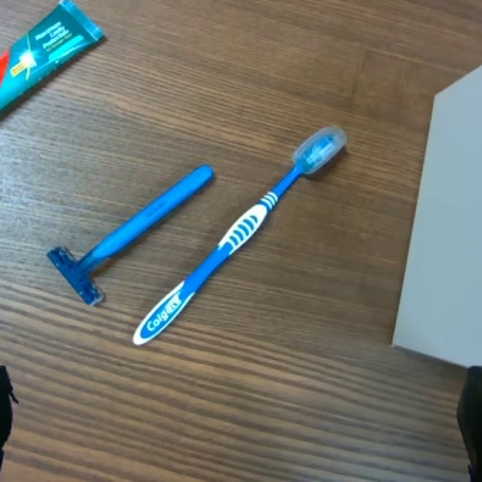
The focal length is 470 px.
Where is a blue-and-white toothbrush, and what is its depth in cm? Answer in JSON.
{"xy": [325, 143], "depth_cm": 30.4}
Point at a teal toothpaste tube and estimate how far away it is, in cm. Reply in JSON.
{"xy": [66, 33], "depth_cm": 29.6}
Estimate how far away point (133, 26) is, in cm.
31.3
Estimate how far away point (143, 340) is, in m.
0.283
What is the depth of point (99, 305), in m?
0.289
